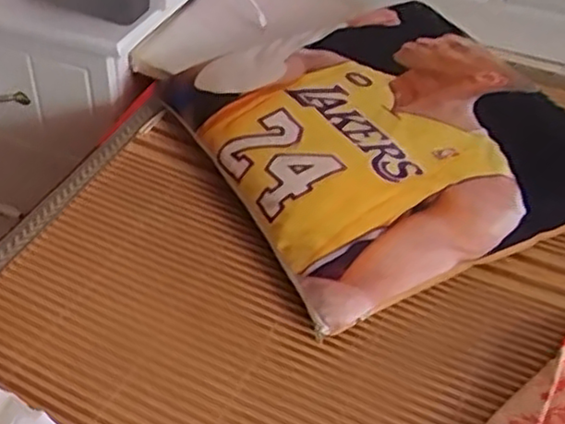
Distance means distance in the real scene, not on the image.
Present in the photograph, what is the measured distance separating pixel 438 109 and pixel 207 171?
0.229 metres

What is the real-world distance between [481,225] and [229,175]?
22.7 centimetres

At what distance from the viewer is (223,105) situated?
0.691m

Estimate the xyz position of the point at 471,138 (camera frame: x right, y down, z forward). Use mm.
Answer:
(167, -65, 646)

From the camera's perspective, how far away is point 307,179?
60.8cm

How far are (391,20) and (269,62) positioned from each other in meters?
0.140

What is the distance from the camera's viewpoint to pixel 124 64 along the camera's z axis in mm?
824

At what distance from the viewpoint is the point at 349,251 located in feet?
1.846

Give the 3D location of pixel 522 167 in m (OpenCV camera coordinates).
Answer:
(0.206, -0.037, 0.629)

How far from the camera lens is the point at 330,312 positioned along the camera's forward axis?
54.5cm

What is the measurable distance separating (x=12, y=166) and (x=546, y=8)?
74.1 centimetres

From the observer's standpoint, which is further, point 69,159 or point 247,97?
point 69,159

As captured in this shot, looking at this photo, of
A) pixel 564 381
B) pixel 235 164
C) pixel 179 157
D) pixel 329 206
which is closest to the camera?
pixel 564 381

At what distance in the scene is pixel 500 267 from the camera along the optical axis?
636 mm

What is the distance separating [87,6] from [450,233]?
0.527 metres

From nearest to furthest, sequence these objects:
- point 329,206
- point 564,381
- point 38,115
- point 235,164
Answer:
point 564,381, point 329,206, point 235,164, point 38,115

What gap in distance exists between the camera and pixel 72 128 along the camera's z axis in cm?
92.7

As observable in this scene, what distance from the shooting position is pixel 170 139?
0.747 m

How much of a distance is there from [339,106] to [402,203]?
132 mm

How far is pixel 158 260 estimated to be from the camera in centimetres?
77.1

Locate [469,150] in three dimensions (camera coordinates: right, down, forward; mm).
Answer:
(163, -53, 636)

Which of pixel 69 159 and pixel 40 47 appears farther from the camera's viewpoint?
pixel 69 159

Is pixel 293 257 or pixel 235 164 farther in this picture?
pixel 235 164
